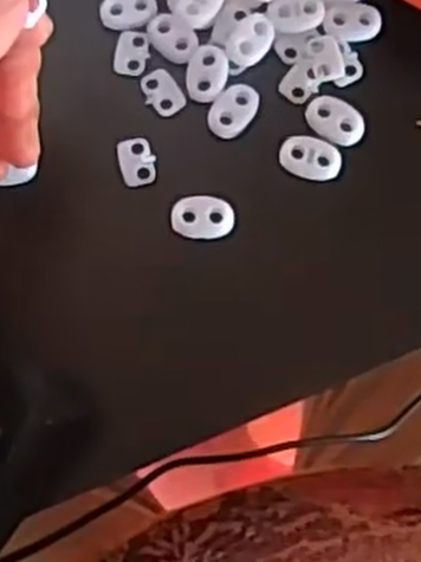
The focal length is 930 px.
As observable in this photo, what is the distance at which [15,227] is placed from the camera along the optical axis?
13.78 inches

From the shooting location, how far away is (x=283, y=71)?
1.180ft

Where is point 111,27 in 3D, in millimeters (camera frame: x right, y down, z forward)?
(-39, -101, 359)

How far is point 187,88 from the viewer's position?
0.355 meters

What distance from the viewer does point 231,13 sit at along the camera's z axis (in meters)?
0.360

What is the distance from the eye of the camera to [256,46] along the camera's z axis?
35.4cm

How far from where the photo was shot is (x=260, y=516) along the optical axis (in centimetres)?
40.6

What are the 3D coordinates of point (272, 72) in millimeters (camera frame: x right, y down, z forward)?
(24, -82, 359)

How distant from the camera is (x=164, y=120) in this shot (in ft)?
1.169

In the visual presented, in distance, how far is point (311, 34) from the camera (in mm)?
362

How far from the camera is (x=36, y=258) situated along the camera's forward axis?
35.6 centimetres
